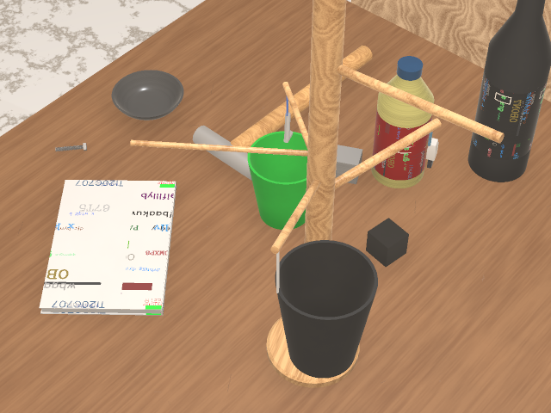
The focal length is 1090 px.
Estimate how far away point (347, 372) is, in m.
1.188
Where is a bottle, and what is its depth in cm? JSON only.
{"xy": [400, 125], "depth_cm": 131.4}
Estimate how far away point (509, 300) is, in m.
1.269
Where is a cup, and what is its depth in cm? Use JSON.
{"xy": [325, 293], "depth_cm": 103.8}
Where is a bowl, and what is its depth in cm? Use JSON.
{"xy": [147, 95], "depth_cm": 150.8}
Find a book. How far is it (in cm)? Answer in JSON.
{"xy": [110, 249], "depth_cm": 130.7}
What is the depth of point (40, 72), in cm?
301.2
